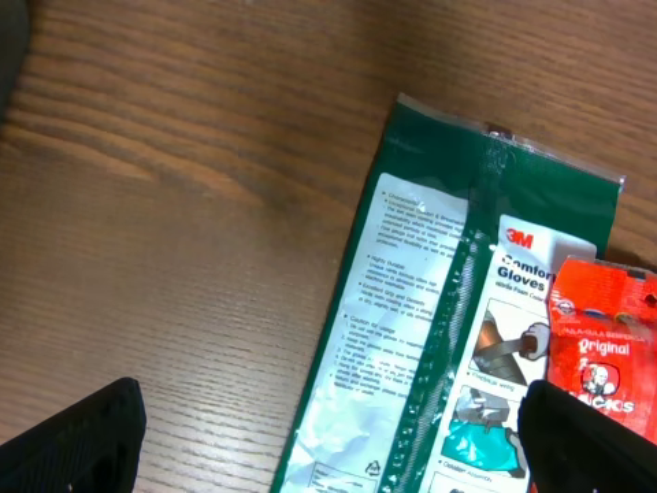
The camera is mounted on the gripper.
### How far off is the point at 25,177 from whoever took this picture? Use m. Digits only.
0.24

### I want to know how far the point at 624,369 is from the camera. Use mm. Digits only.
221

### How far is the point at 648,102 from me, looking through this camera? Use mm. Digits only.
264

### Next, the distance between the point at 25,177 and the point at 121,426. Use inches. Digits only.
8

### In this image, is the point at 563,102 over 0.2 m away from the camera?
Yes

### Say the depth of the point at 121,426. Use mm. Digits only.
87

